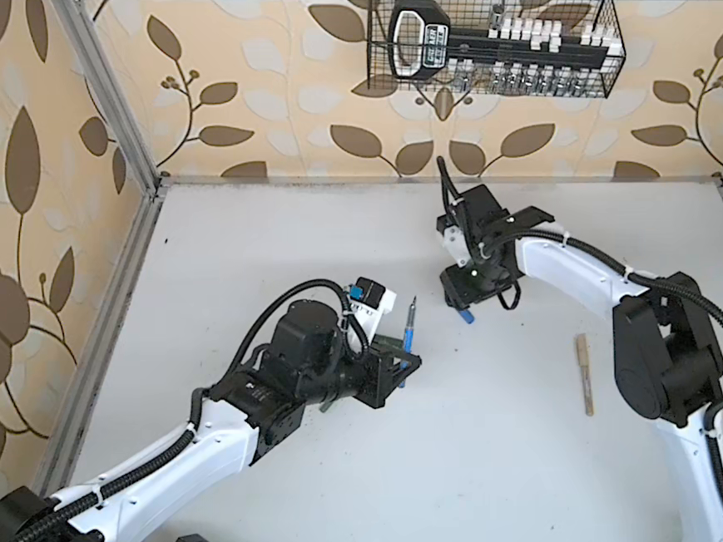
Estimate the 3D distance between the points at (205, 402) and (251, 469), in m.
0.080
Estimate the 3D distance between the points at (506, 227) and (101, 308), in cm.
76.0
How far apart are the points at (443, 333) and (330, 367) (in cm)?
37.7
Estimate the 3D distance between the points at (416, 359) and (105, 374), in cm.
53.1
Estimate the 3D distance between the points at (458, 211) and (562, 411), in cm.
34.4
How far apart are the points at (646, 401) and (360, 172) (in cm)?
78.9
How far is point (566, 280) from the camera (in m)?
0.669
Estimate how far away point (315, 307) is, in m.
0.667
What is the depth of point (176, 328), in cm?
101.5
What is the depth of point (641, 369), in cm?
58.1
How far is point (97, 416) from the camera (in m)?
0.934
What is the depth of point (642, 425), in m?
0.614
